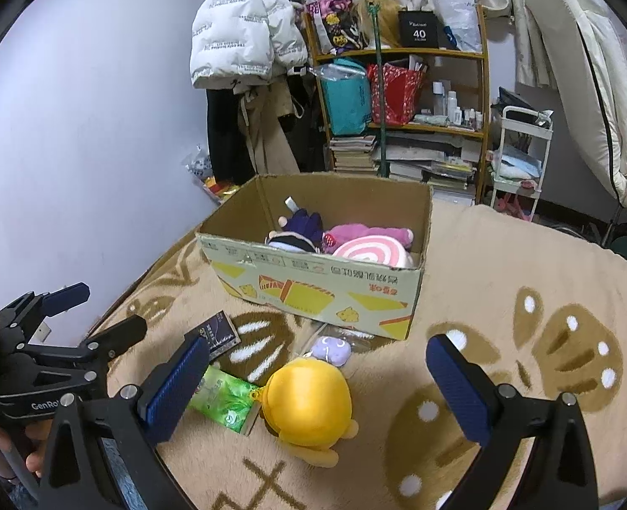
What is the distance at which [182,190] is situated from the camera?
3.758 ft

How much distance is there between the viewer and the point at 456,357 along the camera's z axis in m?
0.08

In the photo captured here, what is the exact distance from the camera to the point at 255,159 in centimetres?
111.7

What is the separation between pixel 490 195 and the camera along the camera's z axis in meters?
0.90

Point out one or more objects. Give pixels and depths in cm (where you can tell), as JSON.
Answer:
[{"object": "green tissue pack", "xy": [225, 401], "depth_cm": 21.1}, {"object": "yellow round plush", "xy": [307, 403], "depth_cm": 18.2}, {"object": "pink plush", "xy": [360, 231]}, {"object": "pink swirl cushion", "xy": [374, 254]}, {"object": "clear bag", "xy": [332, 346]}, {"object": "purple plush", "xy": [302, 229], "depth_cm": 34.1}]

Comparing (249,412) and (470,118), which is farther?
(470,118)

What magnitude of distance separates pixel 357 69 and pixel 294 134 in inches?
17.30

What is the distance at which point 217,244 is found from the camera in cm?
26.2

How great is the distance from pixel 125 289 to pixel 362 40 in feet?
5.00

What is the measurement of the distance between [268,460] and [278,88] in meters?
1.22

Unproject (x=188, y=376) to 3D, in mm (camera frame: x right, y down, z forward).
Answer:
(-49, 47, 84)

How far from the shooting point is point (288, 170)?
1.16 metres

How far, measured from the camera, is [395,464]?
0.16 metres

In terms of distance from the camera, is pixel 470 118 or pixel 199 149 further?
pixel 199 149

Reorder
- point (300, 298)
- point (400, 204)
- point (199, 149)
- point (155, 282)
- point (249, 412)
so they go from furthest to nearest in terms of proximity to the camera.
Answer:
1. point (199, 149)
2. point (155, 282)
3. point (400, 204)
4. point (300, 298)
5. point (249, 412)

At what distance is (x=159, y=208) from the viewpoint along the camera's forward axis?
1066 mm

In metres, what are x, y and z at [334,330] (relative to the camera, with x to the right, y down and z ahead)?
(0.023, 0.085, 0.283)

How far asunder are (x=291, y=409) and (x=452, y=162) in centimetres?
108.8
